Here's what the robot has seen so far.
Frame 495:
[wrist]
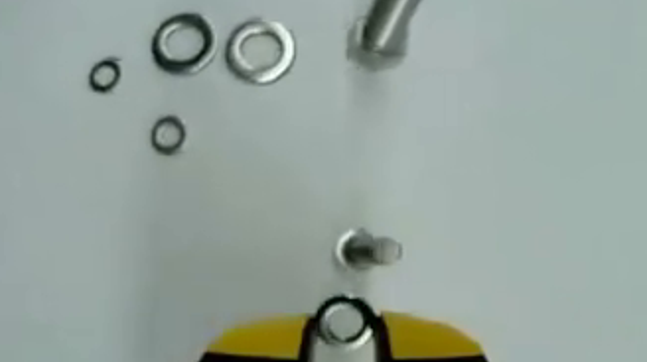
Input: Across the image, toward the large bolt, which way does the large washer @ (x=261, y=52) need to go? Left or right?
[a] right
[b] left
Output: a
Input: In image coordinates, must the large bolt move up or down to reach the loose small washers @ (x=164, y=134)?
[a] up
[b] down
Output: b
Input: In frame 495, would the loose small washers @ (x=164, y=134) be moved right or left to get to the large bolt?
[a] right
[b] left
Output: a
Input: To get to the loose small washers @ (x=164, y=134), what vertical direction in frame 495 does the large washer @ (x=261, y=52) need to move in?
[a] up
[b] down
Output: b
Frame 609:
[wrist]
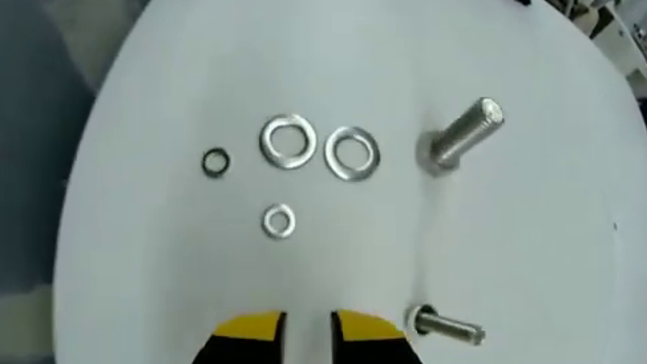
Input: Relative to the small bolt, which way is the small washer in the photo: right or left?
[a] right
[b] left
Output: b
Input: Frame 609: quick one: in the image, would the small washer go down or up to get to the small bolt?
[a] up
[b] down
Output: b
